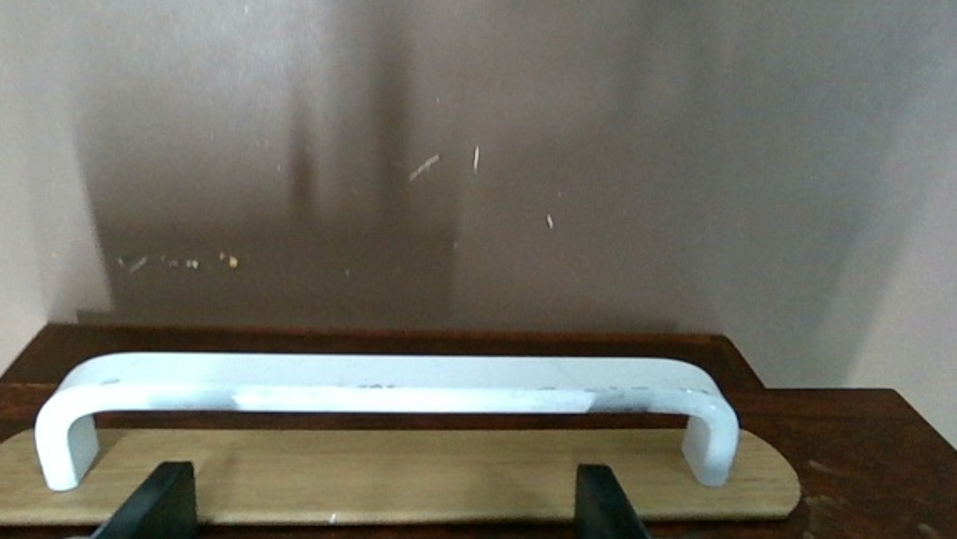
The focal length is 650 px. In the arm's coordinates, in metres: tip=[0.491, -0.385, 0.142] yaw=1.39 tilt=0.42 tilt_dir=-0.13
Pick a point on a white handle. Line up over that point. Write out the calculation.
White handle: pixel (392, 387)
Spot straight below the gripper: (388, 482)
Error right in the picture ≈ 0.003 m
Error up in the picture ≈ 0.028 m
Picture right, in the arm's axes = (cos(yaw), sin(yaw)) = (cos(1.39), sin(1.39)) = (0.180, 0.984)
Picture up, in the arm's axes = (-sin(yaw), cos(yaw)) = (-0.984, 0.180)
Move = error right * picture right + error up * picture up = 0.003 * (0.180, 0.984) + 0.028 * (-0.984, 0.180) = (-0.027, 0.008) m
Goal = tip + move = (0.491, -0.385) + (-0.027, 0.008) = (0.464, -0.377) m
Distance to move = sqrt((-0.027)^2 + 0.008^2) = 0.028 m
Lined up before the move (within 0.02 m)? 0.028 >= 0.02, so no
